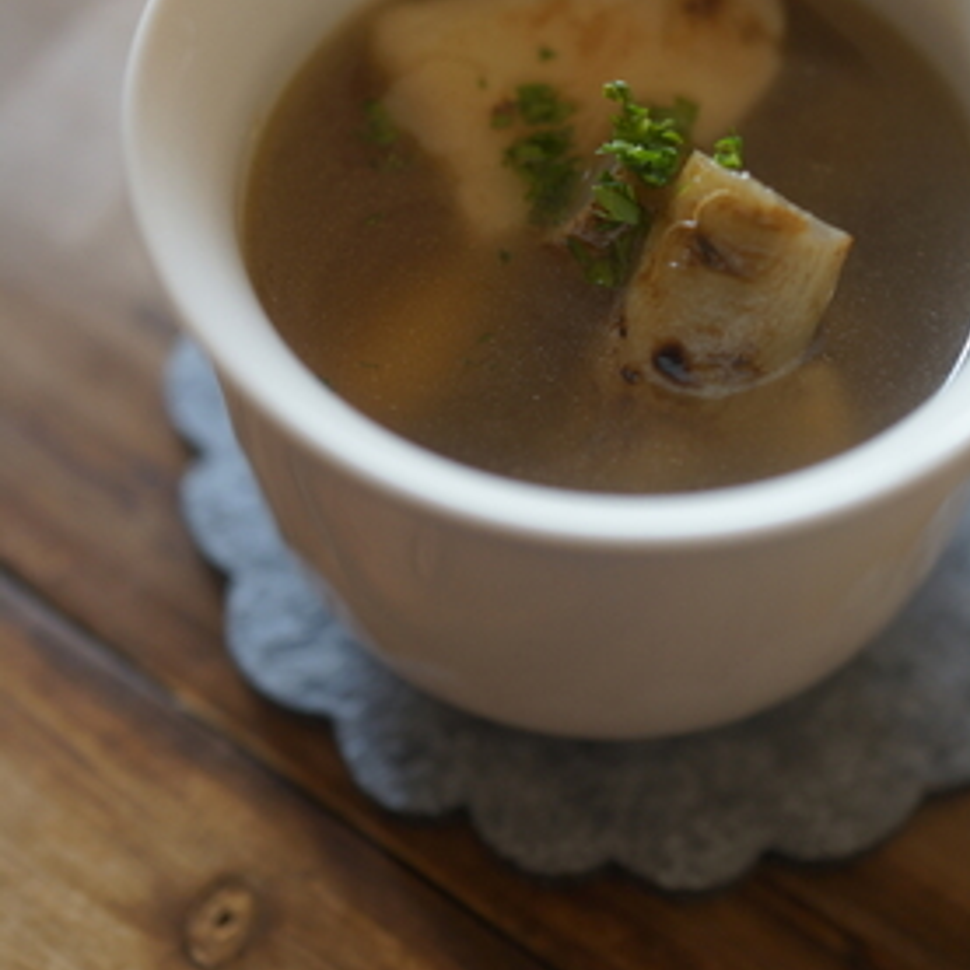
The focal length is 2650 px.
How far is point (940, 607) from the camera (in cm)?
28.0
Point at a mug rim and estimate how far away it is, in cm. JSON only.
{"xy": [530, 499], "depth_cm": 21.6}
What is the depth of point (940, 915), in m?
0.261
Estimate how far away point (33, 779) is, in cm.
26.6
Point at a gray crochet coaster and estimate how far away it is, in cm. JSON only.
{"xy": [684, 779], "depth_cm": 26.6}
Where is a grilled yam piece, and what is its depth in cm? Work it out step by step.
Pixel: (576, 54)
Edge pixels: (386, 103), (779, 1)
Apparent span = sqrt((779 - 386)^2 + (103 - 1)^2) = 406 px
Real span: about 4.2 cm
Distance from the camera = focal length * real span / apparent span = 2650 * 4.2 / 406 = 27.4 cm
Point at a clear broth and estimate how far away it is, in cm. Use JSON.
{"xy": [537, 309], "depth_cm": 26.3}
